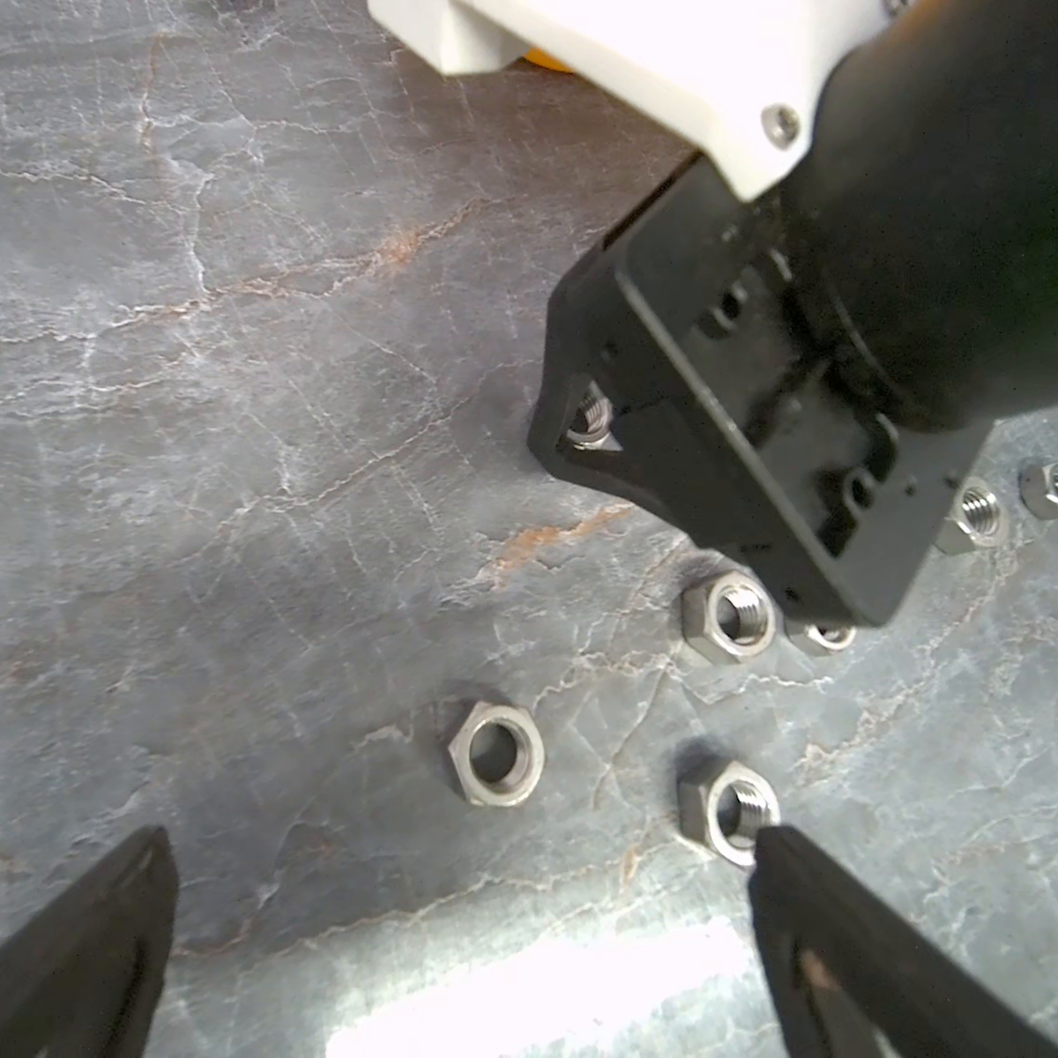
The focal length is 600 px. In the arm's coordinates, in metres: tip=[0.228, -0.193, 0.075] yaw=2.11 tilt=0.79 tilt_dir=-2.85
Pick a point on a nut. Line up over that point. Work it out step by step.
Nut: pixel (497, 762)
Spot straight below the gripper: (396, 800)
Error right in the picture: about 0.028 m
Error up in the picture: about 0.008 m
Picture right, in the arm's axes = (cos(yaw), sin(yaw)) = (cos(2.11), sin(2.11)) = (-0.513, 0.858)
Picture up, in the arm's axes = (-sin(yaw), cos(yaw)) = (-0.858, -0.513)
Move = error right * picture right + error up * picture up = 0.028 * (-0.513, 0.858) + 0.008 * (-0.858, -0.513) = (-0.021, 0.020) m
Goal = tip + move = (0.228, -0.193) + (-0.021, 0.020) = (0.207, -0.173) m
Distance to move = sqrt((-0.021)^2 + 0.020^2) = 0.029 m
Lined up already (within 0.02 m)? 0.029 >= 0.02, so no
